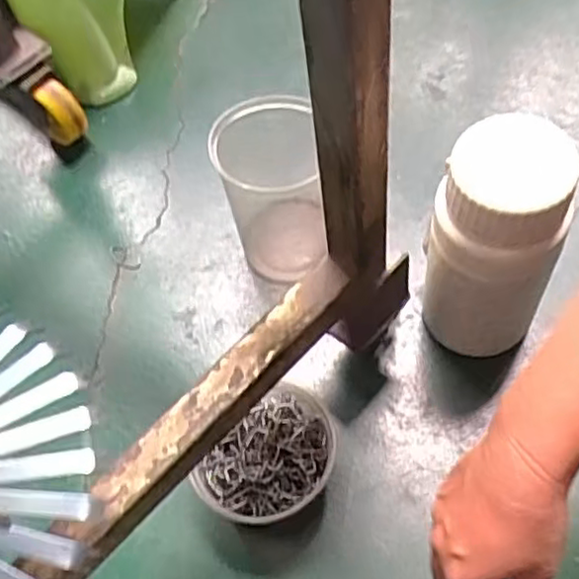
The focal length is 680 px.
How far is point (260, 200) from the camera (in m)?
0.572
